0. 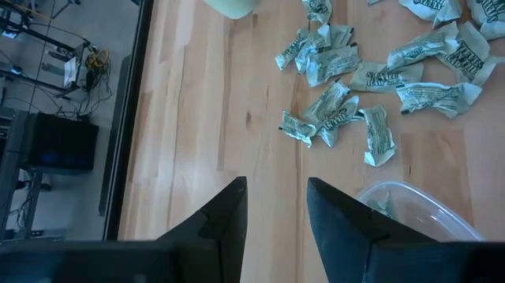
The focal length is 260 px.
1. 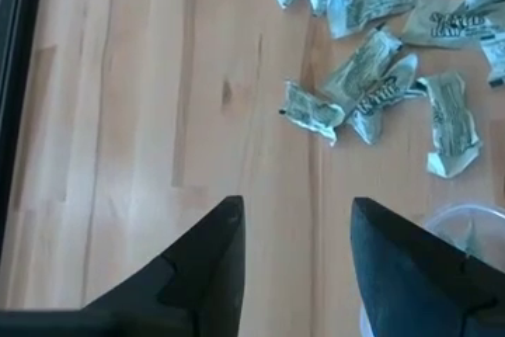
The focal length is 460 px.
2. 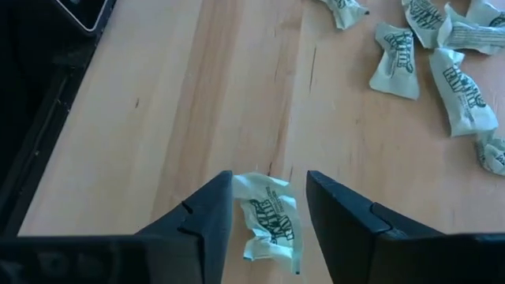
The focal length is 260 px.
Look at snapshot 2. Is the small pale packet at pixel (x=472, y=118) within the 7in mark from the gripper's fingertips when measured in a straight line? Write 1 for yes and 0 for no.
1
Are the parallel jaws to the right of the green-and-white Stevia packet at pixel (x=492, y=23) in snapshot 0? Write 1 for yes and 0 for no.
0
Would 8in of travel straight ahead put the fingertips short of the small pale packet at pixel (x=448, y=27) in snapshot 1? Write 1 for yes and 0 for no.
0
